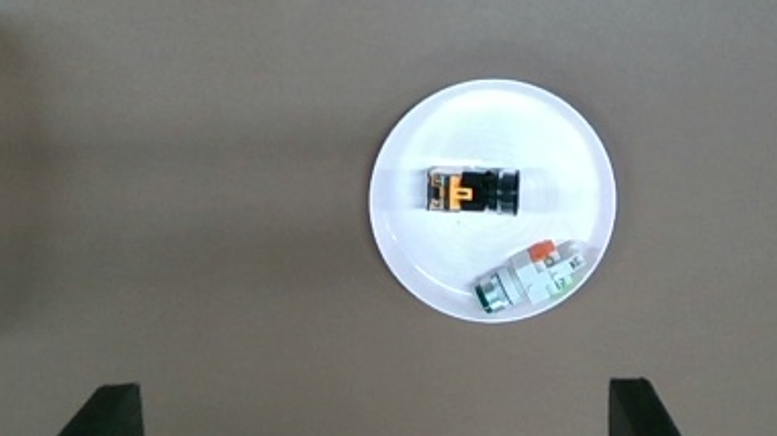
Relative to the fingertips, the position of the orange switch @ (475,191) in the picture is higher.
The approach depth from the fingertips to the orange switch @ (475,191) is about 15.9 in.
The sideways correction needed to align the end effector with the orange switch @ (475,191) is 1.9 in to the right.
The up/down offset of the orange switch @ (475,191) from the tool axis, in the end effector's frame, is 1.9 in down.
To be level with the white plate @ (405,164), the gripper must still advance 17.3 in.
